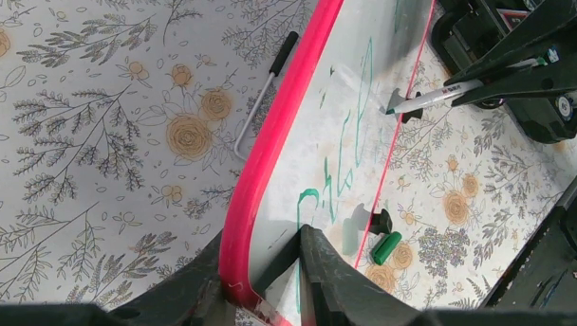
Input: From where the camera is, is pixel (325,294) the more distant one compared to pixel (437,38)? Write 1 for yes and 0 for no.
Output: 0
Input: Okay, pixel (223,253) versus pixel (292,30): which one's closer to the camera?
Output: Pixel (223,253)
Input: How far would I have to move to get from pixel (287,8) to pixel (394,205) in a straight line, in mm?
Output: ~238 millimetres
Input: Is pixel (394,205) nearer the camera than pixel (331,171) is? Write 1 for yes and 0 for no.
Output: 0
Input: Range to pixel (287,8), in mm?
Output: ~432 millimetres
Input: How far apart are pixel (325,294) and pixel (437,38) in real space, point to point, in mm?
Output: ~512 millimetres
